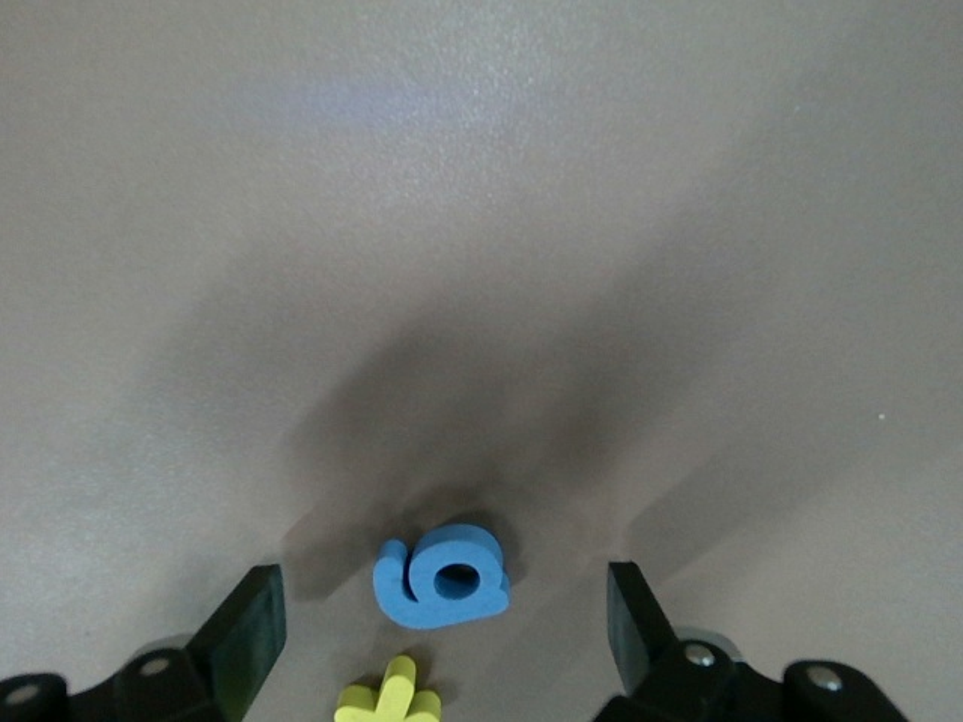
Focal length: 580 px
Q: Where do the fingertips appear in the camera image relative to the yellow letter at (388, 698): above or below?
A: above
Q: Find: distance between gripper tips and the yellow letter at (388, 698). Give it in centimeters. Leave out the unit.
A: 3.5
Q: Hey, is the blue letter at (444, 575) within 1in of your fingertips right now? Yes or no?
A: yes
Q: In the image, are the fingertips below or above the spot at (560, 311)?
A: below
